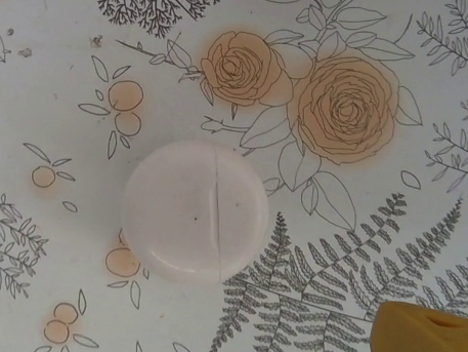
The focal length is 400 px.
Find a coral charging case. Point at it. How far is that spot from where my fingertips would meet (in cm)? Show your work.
Where the fingertips would meet: pixel (177, 324), depth ≈ 9.4 cm
Coral charging case: pixel (186, 241), depth ≈ 13.3 cm
Forward = object depth − fingertip depth = 13.3 − 9.4 = 3.9 cm
Right of the fingertips ≈ 0.3 cm
Down from the fingertips ≈ -1.3 cm
Total distance = √(forward² + right² + down²) = √(3.9² + 0.3² + (-1.3)²) = 4.1 cm
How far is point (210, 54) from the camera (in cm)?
14.6
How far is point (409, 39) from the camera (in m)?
0.145
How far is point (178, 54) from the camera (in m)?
0.146
